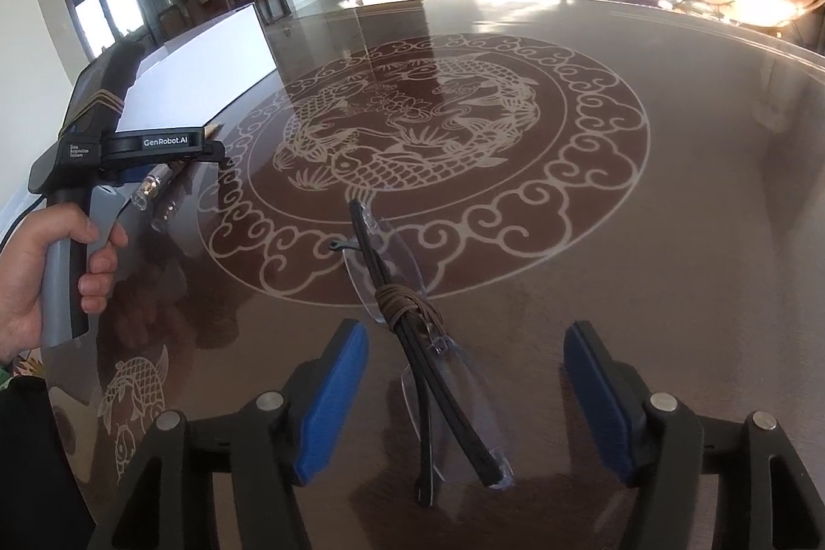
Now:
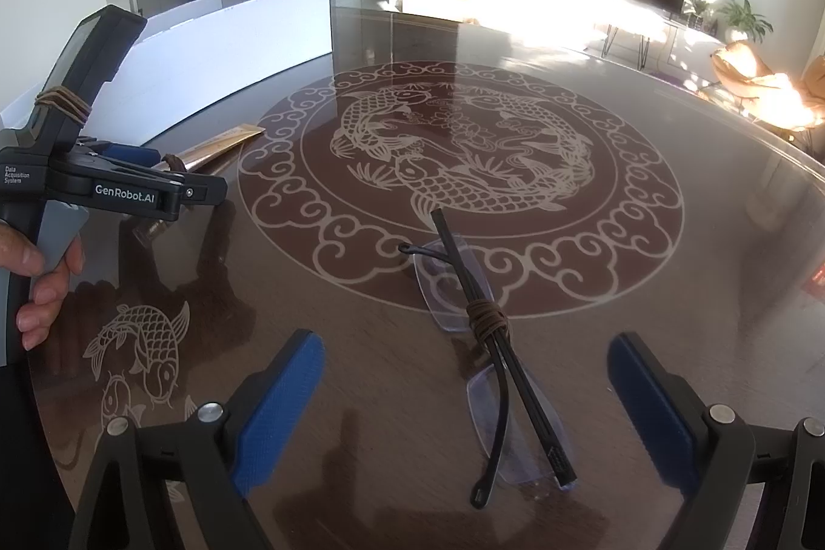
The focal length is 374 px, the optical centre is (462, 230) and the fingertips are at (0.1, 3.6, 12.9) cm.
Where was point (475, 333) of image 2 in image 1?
[386, 326]
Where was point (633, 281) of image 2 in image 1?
[591, 222]
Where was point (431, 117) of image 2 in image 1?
[366, 104]
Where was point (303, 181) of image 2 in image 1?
[250, 203]
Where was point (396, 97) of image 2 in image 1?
[334, 95]
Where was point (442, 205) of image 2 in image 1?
[375, 191]
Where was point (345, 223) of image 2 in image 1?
[286, 234]
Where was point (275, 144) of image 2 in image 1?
[226, 175]
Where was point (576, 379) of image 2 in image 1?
[526, 351]
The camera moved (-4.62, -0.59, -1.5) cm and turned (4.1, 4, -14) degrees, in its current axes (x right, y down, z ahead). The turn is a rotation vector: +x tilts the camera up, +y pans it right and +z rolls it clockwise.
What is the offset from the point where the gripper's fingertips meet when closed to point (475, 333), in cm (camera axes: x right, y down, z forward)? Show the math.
In image 1: (386, 326)
Lens distortion: small
With the camera's turn undone = (386, 326) rotated by (-4.1, -4, 14) degrees = (332, 331)
Shift in x = 332 − 475 = -143 px
Pixels from centre = 332 − 462 = -130 px
Depth = (focal length × move right − pixels from centre × move ahead) / shift = (374 × (-4.62) − (-130) × (-1.5)) / (-143) = (-1727.88 − 195) / (-143) = -1922.88 / (-143) = 13.4 cm
Right of the camera = (x − centre x) × depth / focal length = (475 − 462) × 13.4 / 374 = 0.5 cm
Down from the camera = (y − centre y) × depth / focal length = (333 − 230) × 13.4 / 374 = 3.7 cm
From the fingertips = (right, down, depth) − fingertips = (0.5, 3.7, 13.4) − (0.1, 3.6, 12.9) = (0.4, 0.1, 0.5) cm
Would the fingertips close on that exact spot? yes
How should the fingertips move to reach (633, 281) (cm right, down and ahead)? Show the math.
In image 1: (591, 222)
Lens distortion: too large to triangulate
Estimated depth ≈ 18.5 cm
Right of the camera ≈ 9.2 cm
Down from the camera ≈ 2.8 cm
From the fingertips = (right, down, depth) − fingertips = (9.2, 2.8, 18.5) − (0.1, 3.6, 12.9) = (9.1, -0.8, 5.6) cm
Would the fingertips close on that exact spot? no
